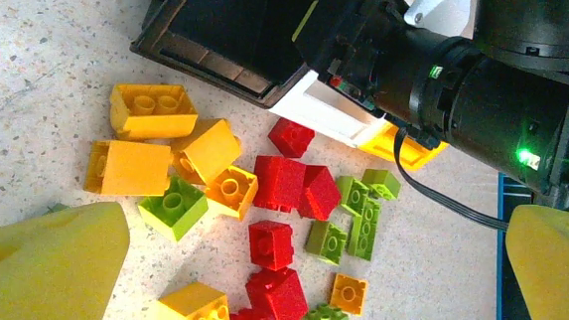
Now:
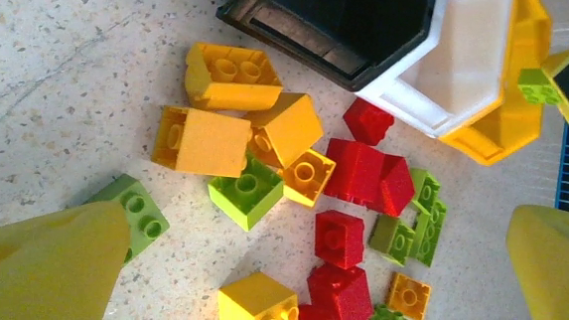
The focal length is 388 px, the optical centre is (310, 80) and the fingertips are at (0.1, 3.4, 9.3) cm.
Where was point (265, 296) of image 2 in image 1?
[196, 299]
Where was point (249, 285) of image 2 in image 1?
[185, 293]
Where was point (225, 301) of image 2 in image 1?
[163, 309]
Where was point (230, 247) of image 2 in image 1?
[166, 261]
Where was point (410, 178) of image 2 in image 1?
[334, 184]
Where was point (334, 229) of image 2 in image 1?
[264, 236]
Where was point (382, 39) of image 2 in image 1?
[287, 60]
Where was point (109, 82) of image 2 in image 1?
[40, 125]
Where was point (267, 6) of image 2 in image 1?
[179, 42]
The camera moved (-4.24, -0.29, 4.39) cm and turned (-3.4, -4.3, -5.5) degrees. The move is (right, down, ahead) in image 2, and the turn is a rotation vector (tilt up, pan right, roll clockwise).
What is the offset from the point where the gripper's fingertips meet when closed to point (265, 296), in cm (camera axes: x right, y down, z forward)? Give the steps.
Same point in image 1: (196, 299)
Lens distortion: small
Without the rotation = (196, 299) rotated by (3.4, 4.3, 5.5) degrees = (212, 256)
Parallax in x = 212 − 265 = -53 px
Pixels from centre = 212 − 310 = -98 px
Depth = (focal length × move right − pixels from centre × move ahead) ÷ parallax = (388 × (-4.24) − (-98) × 4.39) ÷ (-53) = (-1645.12 − (-430.22)) ÷ (-53) = -1214.9 ÷ (-53) = 22.9 cm
Right of the camera = (x − centre x) × depth ÷ focal length = (265 − 310) × 22.9 ÷ 388 = -2.7 cm
Down from the camera = (y − centre y) × depth ÷ focal length = (296 − 80) × 22.9 ÷ 388 = 12.7 cm
Offset = (right, down, depth) − fingertips = (-2.7, 12.7, 22.9) − (0.1, 3.4, 9.3) = (-2.8, 9.3, 13.6) cm
If I closed now, would that point be between the fingertips? no
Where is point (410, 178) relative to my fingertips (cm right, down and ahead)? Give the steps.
Same point in image 1: (334, 184)
Lens distortion: small
Without the rotation = (334, 184) rotated by (3.4, 4.3, 5.5) degrees = (354, 163)
Parallax in x = 354 − 410 = -56 px
Pixels from centre = 354 − 310 = 44 px
Depth = (focal length × move right − pixels from centre × move ahead) ÷ parallax = (388 × (-4.24) − 44 × 4.39) ÷ (-56) = (-1645.12 − 193.16) ÷ (-56) = -1838.28 ÷ (-56) = 32.8 cm
Right of the camera = (x − centre x) × depth ÷ focal length = (410 − 310) × 32.8 ÷ 388 = 8.5 cm
Down from the camera = (y − centre y) × depth ÷ focal length = (178 − 80) × 32.8 ÷ 388 = 8.3 cm
Offset = (right, down, depth) − fingertips = (8.5, 8.3, 32.8) − (0.1, 3.4, 9.3) = (8.4, 4.9, 23.5) cm
If I closed now, would that point be between the fingertips? no
